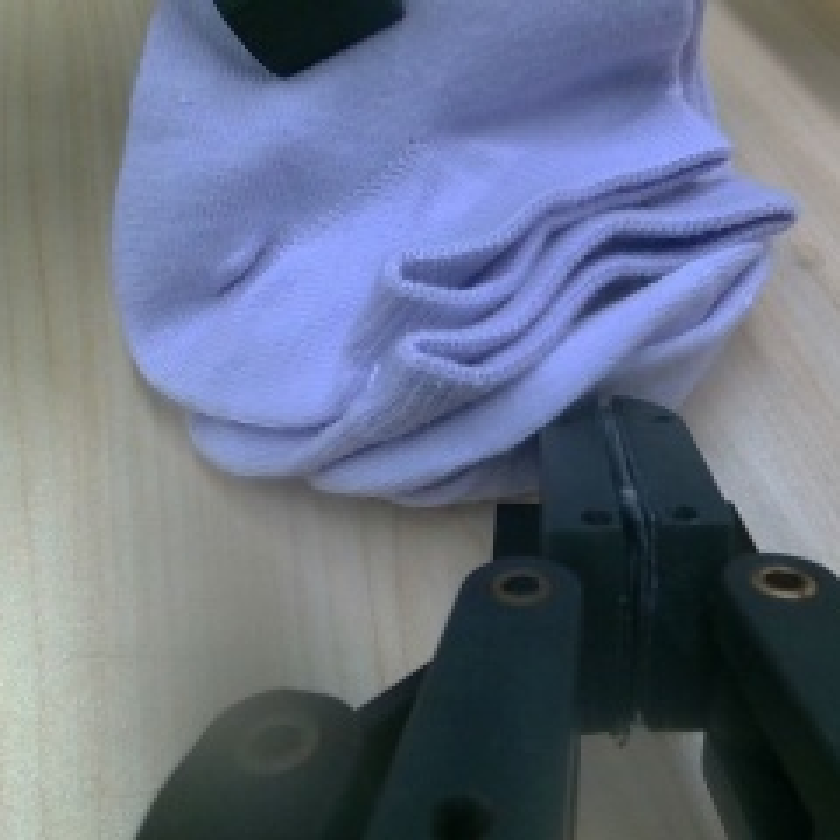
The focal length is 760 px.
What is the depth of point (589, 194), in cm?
9.9
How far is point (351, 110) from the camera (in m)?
0.110
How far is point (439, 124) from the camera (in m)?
0.112
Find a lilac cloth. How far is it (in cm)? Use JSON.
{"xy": [442, 225], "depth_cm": 11.1}
